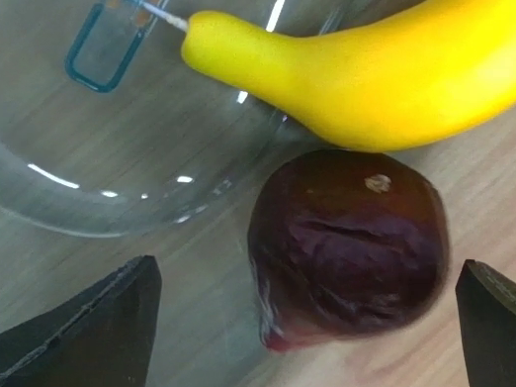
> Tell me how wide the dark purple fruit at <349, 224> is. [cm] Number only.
4.9
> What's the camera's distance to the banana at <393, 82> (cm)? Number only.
14.7
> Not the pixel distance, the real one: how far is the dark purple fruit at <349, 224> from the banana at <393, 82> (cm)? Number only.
3.4
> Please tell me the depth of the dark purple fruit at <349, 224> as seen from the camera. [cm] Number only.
14.9
